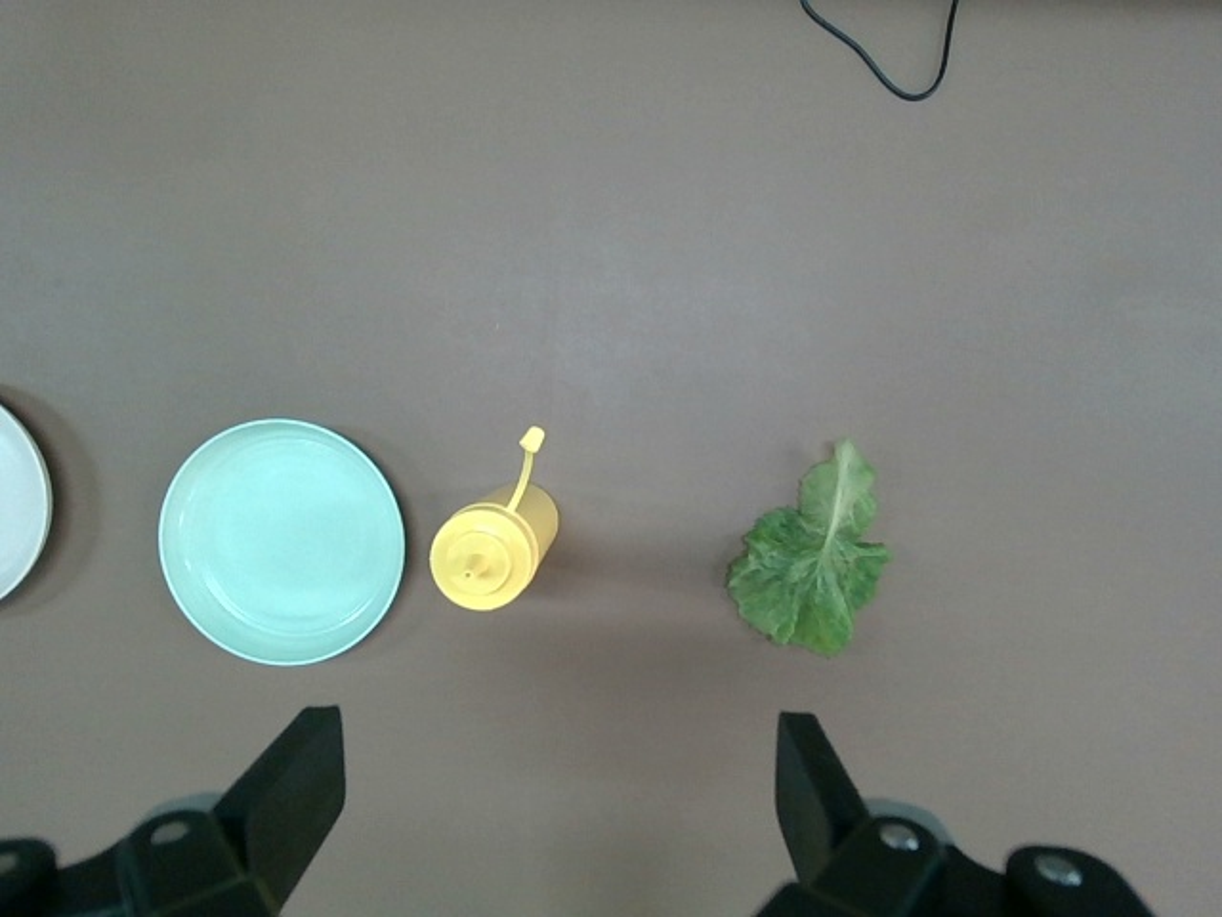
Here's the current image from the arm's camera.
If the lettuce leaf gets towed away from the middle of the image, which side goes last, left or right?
left
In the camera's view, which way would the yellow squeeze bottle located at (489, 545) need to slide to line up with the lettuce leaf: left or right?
right
